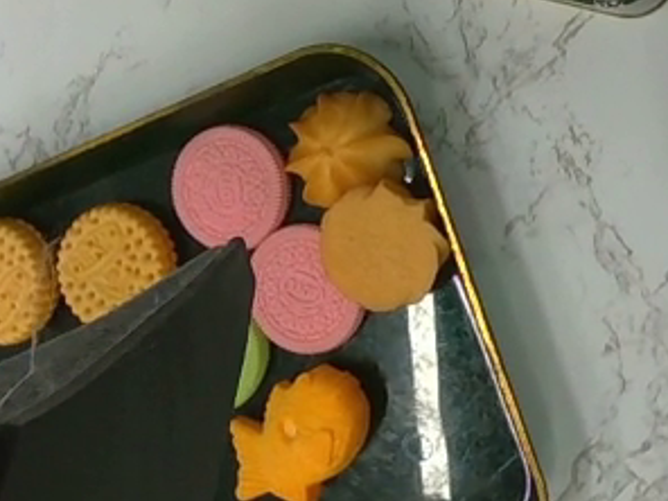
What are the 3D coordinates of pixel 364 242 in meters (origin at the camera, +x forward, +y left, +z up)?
(0.286, -0.010, 0.003)

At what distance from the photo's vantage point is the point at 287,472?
1.033ft

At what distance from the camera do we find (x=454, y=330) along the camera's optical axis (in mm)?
296

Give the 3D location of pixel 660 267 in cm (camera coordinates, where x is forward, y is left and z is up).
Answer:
(26.7, -10.2, -0.6)

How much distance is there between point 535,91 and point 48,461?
0.219 m

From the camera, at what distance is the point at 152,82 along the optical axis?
33.8 cm

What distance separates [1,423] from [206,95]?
0.226 metres

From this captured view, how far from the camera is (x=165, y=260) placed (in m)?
0.331

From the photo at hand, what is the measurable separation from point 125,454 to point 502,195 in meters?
0.201

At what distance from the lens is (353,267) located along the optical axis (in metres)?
0.290

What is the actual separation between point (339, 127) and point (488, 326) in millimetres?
81

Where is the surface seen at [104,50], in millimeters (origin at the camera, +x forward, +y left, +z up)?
(345, 86, 76)

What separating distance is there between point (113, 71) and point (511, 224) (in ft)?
0.536

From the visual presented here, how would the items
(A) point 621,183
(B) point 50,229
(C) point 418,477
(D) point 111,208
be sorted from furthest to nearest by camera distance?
(B) point 50,229 > (D) point 111,208 > (C) point 418,477 > (A) point 621,183

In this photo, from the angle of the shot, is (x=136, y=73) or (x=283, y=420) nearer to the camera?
(x=283, y=420)

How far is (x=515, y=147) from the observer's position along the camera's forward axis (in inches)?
11.06

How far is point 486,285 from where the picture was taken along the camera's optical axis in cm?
29.3

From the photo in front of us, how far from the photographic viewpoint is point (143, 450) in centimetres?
11.0

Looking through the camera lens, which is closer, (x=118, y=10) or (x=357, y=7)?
(x=357, y=7)

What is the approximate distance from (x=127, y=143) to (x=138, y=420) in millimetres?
230

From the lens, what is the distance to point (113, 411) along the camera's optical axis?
0.101 meters

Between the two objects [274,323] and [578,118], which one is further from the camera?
[274,323]

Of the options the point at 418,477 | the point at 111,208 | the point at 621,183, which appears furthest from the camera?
the point at 111,208
